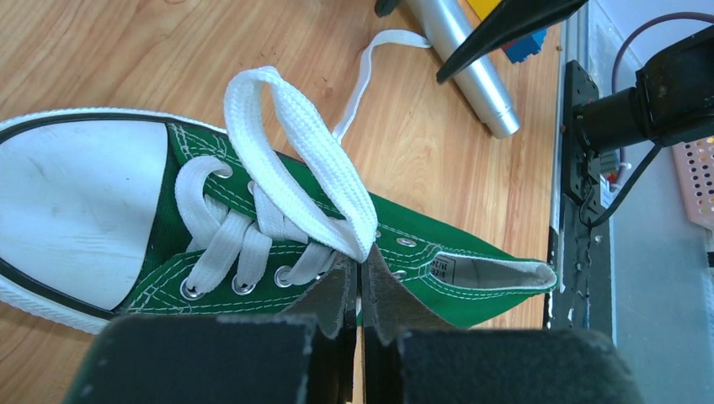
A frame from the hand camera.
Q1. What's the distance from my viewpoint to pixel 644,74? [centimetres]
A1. 37

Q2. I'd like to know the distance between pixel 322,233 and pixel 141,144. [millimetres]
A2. 74

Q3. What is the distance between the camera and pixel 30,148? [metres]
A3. 0.11

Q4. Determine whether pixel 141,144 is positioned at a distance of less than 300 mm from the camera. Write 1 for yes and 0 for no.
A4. 1

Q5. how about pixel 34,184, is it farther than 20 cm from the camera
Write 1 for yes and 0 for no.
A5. 0

